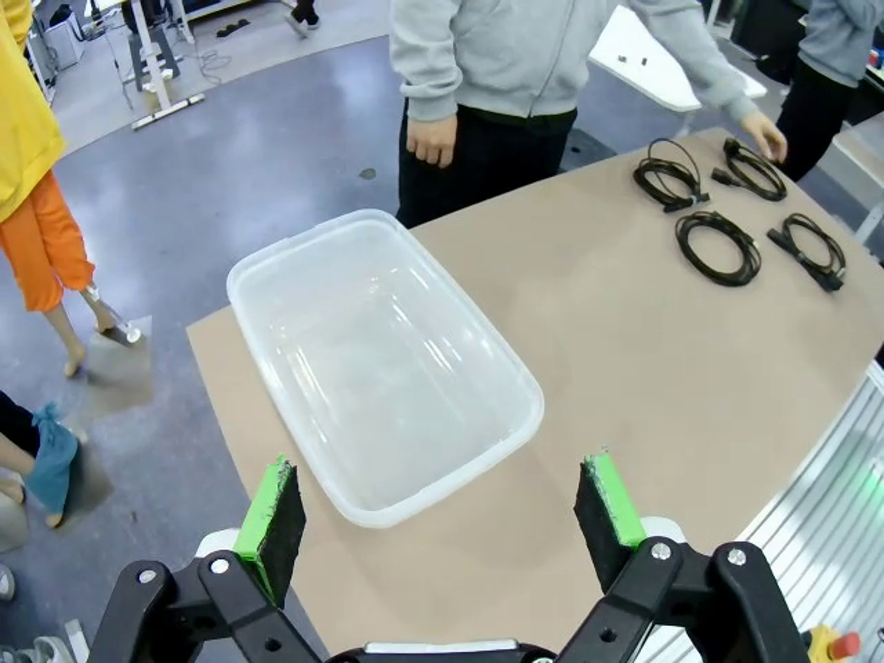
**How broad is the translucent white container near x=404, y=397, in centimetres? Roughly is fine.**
approx. 21 cm

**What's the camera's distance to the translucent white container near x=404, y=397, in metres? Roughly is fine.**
approx. 0.56 m

